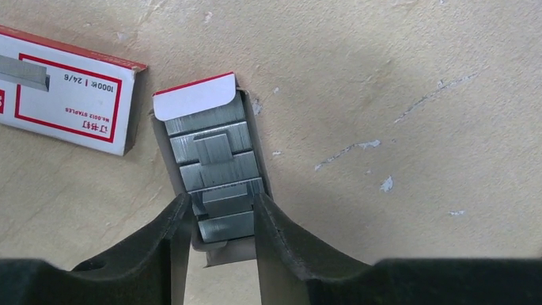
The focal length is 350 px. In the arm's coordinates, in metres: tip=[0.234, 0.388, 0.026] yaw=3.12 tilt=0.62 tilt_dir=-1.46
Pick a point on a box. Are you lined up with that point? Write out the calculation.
Box: pixel (50, 88)
Spot straight below the gripper: (223, 195)
Error right in the picture ≈ -0.070 m
Error up in the picture ≈ 0.047 m
Picture right, in the arm's axes = (cos(yaw), sin(yaw)) = (cos(3.12), sin(3.12)) = (-1.000, 0.022)
Picture up, in the arm's axes = (-sin(yaw), cos(yaw)) = (-0.022, -1.000)
Move = error right · picture right + error up · picture up = -0.070 · (-1.000, 0.022) + 0.047 · (-0.022, -1.000) = (0.069, -0.049) m
New position = tip + move = (0.234, 0.388) + (0.069, -0.049) = (0.303, 0.339) m
Length of the move = √(0.069² + (-0.049)²) = 0.085 m
Lined up (within 0.02 m)? 0.085 ≥ 0.02, so no
